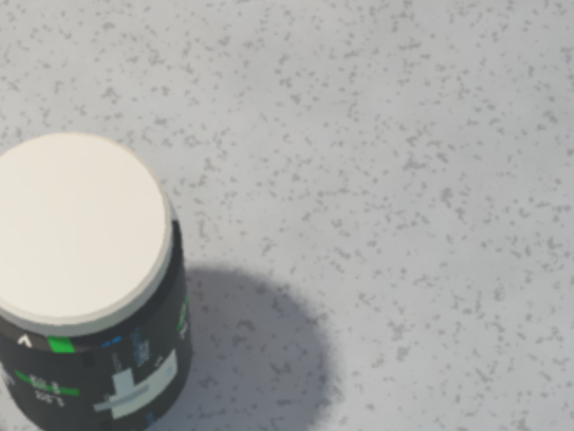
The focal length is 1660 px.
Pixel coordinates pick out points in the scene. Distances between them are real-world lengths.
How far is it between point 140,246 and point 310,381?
14.6 cm

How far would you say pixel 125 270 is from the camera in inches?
21.93

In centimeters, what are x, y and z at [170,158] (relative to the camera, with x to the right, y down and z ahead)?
(-5.1, -2.5, 72.2)

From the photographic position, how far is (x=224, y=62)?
0.743 meters

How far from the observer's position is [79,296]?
0.553 m

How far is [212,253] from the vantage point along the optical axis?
704 millimetres

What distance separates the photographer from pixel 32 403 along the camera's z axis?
0.634m

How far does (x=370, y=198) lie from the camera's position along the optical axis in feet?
2.349

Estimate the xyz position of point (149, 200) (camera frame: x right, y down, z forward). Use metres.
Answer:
(-0.047, -0.005, 0.568)

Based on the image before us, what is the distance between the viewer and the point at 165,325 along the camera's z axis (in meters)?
0.592

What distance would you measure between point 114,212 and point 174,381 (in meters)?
0.106

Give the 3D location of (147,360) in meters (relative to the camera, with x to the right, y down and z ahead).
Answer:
(-0.050, 0.052, 0.602)

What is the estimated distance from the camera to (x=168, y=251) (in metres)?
0.567

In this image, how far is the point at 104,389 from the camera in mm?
605
